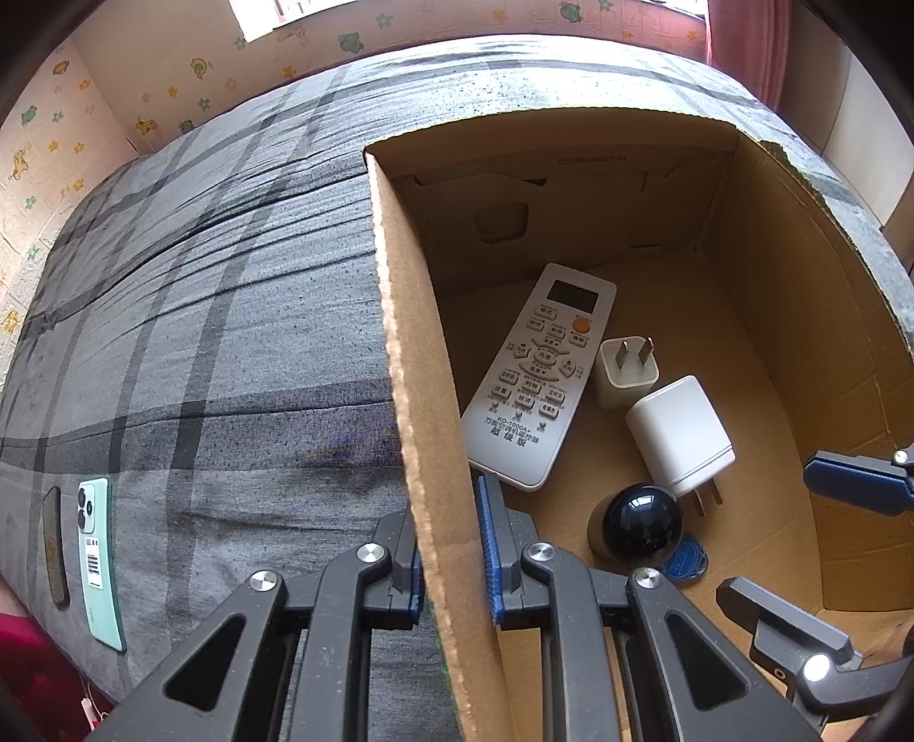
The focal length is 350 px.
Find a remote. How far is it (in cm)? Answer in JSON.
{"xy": [518, 415], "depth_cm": 15.6}
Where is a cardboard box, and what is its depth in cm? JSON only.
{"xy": [728, 261], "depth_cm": 17.4}
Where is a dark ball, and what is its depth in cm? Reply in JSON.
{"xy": [642, 524], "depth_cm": 11.6}
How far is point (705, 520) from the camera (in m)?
0.14
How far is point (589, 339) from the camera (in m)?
0.17
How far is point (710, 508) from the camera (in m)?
0.14
